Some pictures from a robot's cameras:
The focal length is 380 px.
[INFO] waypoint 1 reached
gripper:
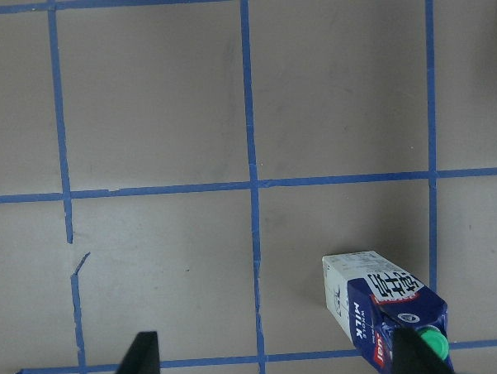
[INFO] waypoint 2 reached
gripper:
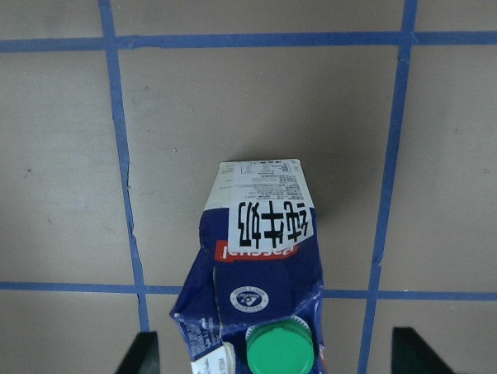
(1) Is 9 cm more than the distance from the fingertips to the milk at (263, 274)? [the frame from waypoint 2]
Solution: yes
